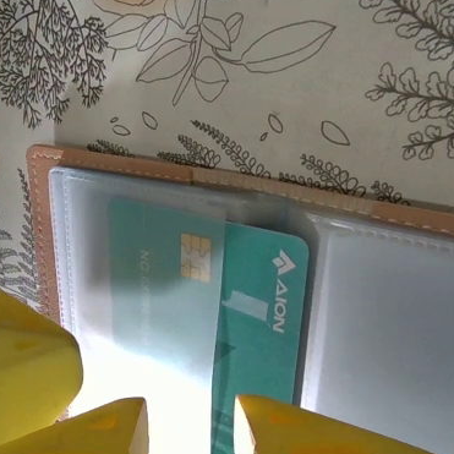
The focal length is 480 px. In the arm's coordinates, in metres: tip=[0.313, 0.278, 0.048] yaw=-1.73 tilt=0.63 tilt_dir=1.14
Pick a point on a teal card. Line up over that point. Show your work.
Teal card: pixel (262, 348)
Where the gripper would land: (260, 354)
Error right in the picture ~ 0.001 m
Error up in the picture ~ 0.002 m
Picture right, in the arm's axes = (cos(yaw), sin(yaw)) = (cos(-1.73), sin(-1.73)) = (-0.159, -0.987)
Picture up, in the arm's axes = (-sin(yaw), cos(yaw)) = (0.987, -0.159)
Move = error right * picture right + error up * picture up = 0.001 * (-0.159, -0.987) + 0.002 * (0.987, -0.159) = (0.002, -0.001) m
New position = tip + move = (0.313, 0.278) + (0.002, -0.001) = (0.315, 0.277) m
Distance to move = sqrt(0.002**2 + (-0.001)**2) = 0.002 m
Lined up before moving (within 0.02 m)? 0.002 < 0.02, so yes
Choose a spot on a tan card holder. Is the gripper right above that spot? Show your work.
Tan card holder: pixel (428, 348)
Where the gripper would land: (260, 354)
Error right in the picture ~ 0.036 m
Error up in the picture ~ 0.010 m
Picture right, in the arm's axes = (cos(yaw), sin(yaw)) = (cos(-1.73), sin(-1.73)) = (-0.159, -0.987)
Picture up, in the arm's axes = (-sin(yaw), cos(yaw)) = (0.987, -0.159)
Move = error right * picture right + error up * picture up = 0.036 * (-0.159, -0.987) + 0.010 * (0.987, -0.159) = (0.004, -0.037) m
New position = tip + move = (0.313, 0.278) + (0.004, -0.037) = (0.317, 0.241) m
Distance to move = sqrt(0.004**2 + (-0.037)**2) = 0.037 m
Lined up (within 0.02 m)? 0.037 >= 0.02, so no
